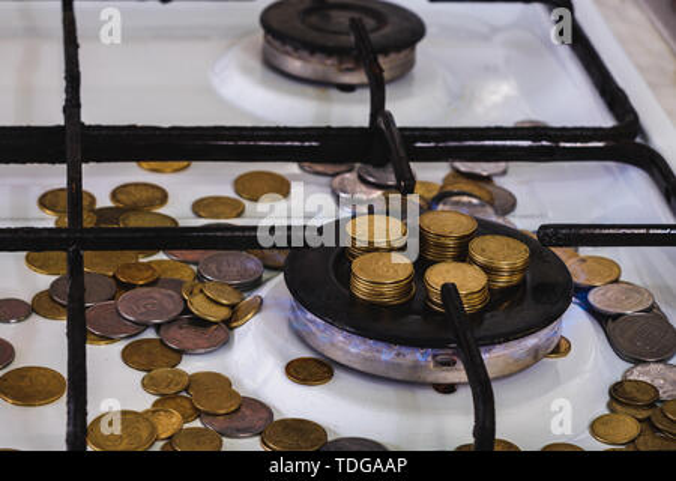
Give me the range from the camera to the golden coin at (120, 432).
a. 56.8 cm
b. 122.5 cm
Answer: a. 56.8 cm
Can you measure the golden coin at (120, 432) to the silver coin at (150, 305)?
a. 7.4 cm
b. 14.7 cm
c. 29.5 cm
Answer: a. 7.4 cm
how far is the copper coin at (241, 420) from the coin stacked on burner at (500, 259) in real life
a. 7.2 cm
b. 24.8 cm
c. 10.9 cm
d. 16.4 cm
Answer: c. 10.9 cm
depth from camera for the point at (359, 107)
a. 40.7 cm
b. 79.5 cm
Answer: b. 79.5 cm
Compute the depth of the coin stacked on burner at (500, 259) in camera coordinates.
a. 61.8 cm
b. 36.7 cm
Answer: a. 61.8 cm
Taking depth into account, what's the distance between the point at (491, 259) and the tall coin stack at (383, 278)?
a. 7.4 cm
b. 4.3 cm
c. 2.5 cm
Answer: b. 4.3 cm
